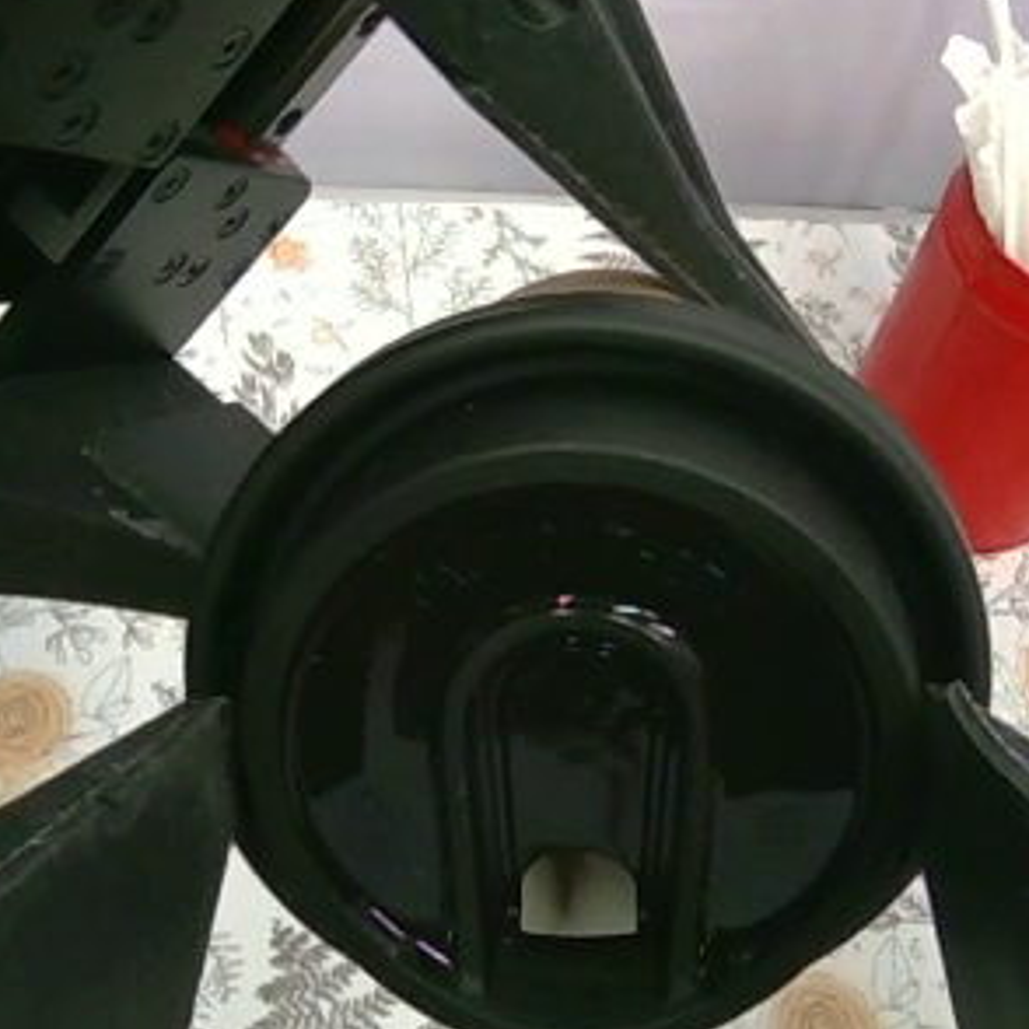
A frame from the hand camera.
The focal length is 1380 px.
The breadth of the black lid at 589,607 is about 0.084 m.
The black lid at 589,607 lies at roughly 0.136 m from the camera.
